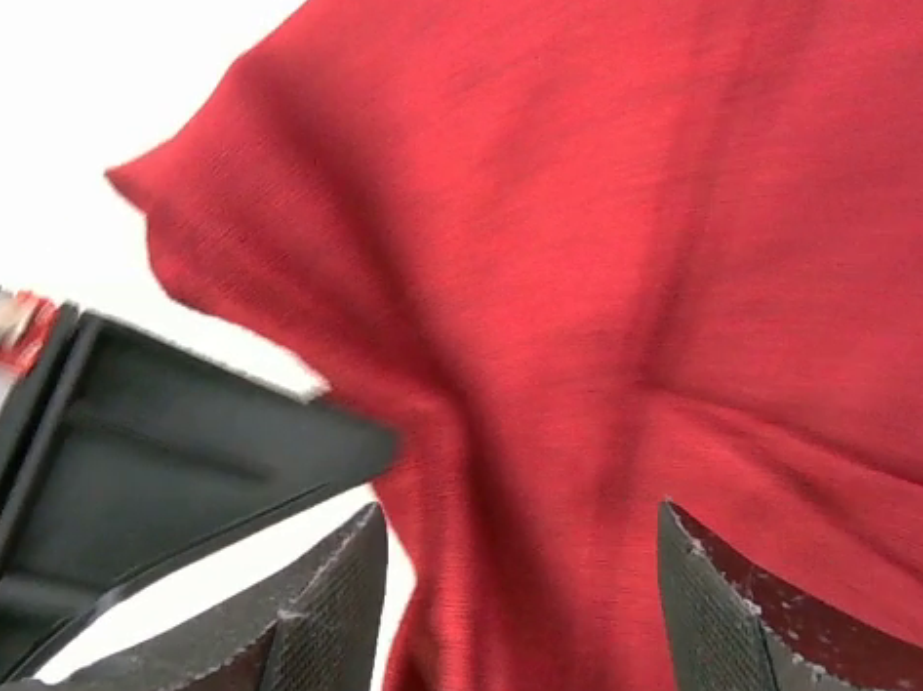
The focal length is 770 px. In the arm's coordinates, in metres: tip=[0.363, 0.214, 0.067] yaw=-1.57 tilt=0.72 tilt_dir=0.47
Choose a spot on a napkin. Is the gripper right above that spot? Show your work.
Napkin: at (728, 252)
Going straight down, the gripper lands at: (605, 437)
Offset right in the image: about 0.030 m
Offset up in the image: about 0.049 m
Image right, in the arm's axes = (cos(yaw), sin(yaw)) = (cos(-1.57), sin(-1.57)) = (0.001, -1.000)
Image up, in the arm's axes = (-sin(yaw), cos(yaw)) = (1.000, 0.001)
Move = offset right * image right + offset up * image up = 0.030 * (0.001, -1.000) + 0.049 * (1.000, 0.001) = (0.049, -0.030) m
Goal = tip + move = (0.363, 0.214) + (0.049, -0.030) = (0.412, 0.184) m
Length of the move = sqrt(0.049^2 + (-0.030)^2) = 0.057 m
Lined up (within 0.02 m)? 0.057 >= 0.02, so no
